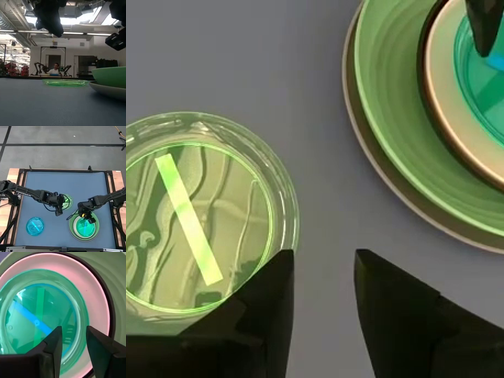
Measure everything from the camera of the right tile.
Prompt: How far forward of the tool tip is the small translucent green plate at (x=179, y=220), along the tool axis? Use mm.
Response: 130 mm

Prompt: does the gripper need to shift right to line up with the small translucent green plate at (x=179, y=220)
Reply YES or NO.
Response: NO

